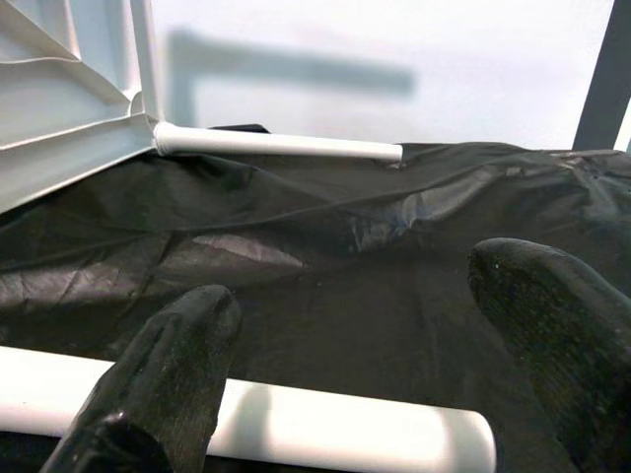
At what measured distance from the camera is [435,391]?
0.19 meters

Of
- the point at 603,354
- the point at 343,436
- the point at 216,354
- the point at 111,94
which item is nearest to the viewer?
the point at 603,354

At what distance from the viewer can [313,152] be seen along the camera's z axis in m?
0.50

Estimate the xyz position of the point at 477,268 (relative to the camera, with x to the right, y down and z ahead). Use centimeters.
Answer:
(4.0, 0.9, 9.9)

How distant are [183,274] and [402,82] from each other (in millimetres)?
588

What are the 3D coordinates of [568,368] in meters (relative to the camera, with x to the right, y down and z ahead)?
(0.043, 0.023, 0.067)

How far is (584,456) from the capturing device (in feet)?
0.21

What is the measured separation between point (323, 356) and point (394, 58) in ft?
2.08

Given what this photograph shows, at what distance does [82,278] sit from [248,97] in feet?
1.85

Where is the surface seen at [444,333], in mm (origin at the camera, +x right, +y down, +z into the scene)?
(77, 62, 241)

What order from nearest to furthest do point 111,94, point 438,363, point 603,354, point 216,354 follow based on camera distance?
point 603,354 < point 216,354 < point 438,363 < point 111,94

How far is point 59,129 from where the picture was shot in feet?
1.32

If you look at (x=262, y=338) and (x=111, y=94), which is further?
(x=111, y=94)

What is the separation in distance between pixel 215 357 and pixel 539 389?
0.210ft

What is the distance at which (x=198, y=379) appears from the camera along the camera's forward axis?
0.07 m

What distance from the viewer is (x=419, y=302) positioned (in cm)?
27.1

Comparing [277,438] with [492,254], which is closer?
[492,254]

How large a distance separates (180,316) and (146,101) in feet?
1.78

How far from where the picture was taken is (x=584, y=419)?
6.4 cm

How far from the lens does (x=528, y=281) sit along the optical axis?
0.08 m

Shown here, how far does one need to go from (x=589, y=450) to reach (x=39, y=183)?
45.7cm

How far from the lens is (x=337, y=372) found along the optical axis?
0.657 ft

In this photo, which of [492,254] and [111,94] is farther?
[111,94]
